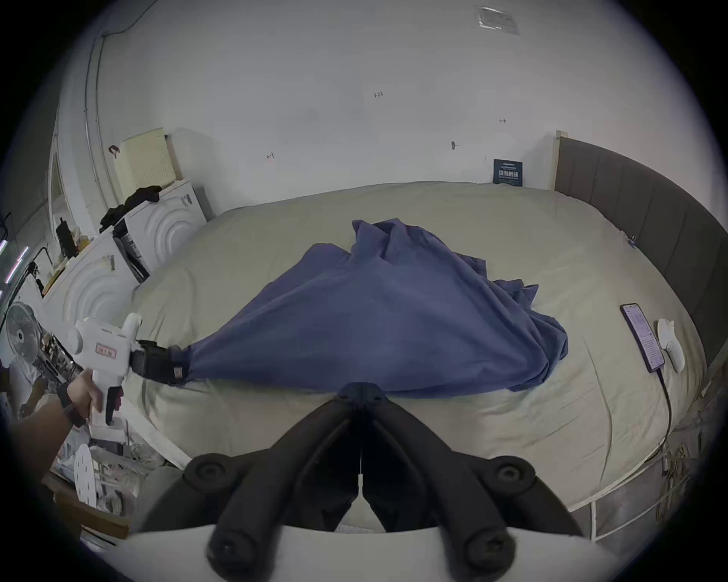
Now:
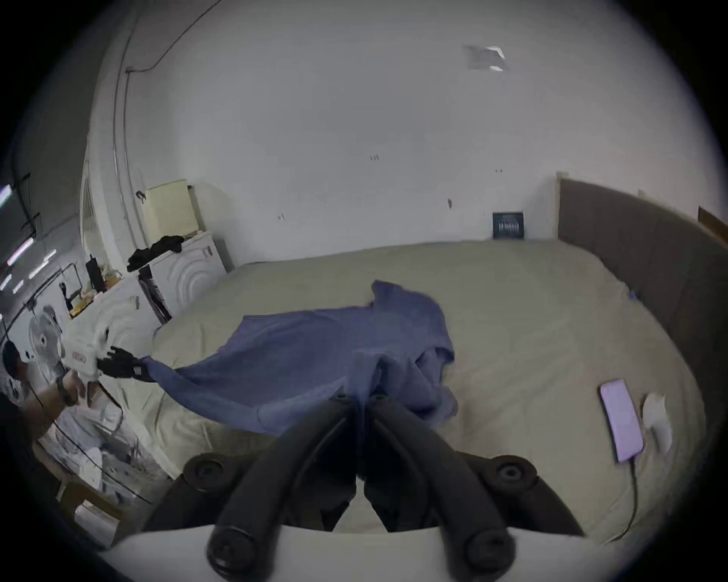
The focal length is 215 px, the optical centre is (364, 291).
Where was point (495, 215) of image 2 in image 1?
[496, 162]
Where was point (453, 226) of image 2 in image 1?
[454, 168]
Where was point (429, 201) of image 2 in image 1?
[432, 142]
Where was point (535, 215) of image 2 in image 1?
[534, 166]
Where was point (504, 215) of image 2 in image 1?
[504, 163]
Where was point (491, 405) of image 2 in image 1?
[544, 311]
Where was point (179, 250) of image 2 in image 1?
[156, 200]
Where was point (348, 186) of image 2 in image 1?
[347, 122]
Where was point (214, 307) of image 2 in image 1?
[199, 251]
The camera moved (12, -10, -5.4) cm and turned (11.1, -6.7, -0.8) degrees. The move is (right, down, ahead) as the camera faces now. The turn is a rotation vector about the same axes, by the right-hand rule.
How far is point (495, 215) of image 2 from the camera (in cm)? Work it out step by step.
Same point in image 1: (496, 162)
Lens distortion: too large to triangulate
Depth by eye ~ 92.2 cm
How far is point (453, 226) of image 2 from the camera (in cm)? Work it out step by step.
Same point in image 1: (454, 168)
Lens distortion: too large to triangulate
Depth by eye ~ 101.5 cm
